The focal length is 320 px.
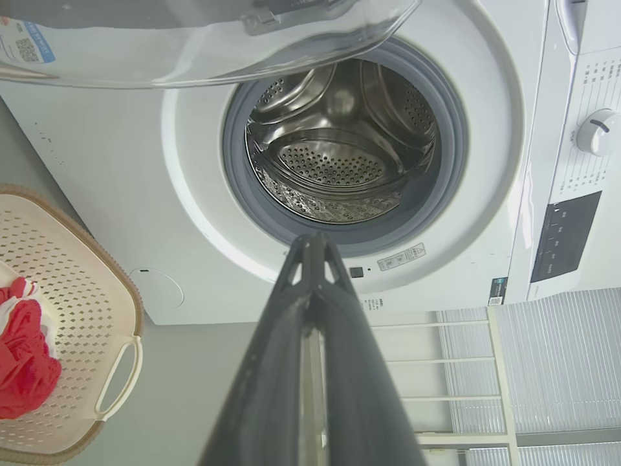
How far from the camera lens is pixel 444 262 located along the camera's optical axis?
0.516 meters

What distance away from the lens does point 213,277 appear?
23.27 inches

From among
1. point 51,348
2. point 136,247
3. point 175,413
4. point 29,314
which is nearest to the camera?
point 29,314

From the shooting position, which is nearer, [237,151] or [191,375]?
[237,151]

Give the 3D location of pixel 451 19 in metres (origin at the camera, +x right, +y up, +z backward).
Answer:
(0.159, 0.241, -0.341)

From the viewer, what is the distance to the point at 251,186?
50.5 centimetres

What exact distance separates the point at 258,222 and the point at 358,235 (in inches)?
6.71

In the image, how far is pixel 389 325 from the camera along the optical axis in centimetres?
195.1

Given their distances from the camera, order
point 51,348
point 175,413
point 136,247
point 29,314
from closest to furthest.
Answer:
point 29,314, point 51,348, point 136,247, point 175,413

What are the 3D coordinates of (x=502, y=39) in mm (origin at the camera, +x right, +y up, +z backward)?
(212, 215, -333)

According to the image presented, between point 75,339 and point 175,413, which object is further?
point 175,413

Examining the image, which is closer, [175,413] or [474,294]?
[474,294]

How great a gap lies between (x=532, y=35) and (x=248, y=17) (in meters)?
0.317

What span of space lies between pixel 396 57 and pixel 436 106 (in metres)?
0.080

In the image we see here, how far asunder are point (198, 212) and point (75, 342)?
27.3 cm

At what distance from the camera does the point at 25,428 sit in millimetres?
386

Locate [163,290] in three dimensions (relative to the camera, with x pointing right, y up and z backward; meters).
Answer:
(-0.289, -0.114, -0.632)

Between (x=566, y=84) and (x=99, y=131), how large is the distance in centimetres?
61.2

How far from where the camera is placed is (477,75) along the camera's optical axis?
366mm

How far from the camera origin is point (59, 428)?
1.300ft

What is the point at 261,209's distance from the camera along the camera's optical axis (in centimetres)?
51.7

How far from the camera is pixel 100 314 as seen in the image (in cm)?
50.5

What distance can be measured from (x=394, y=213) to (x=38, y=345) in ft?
1.802
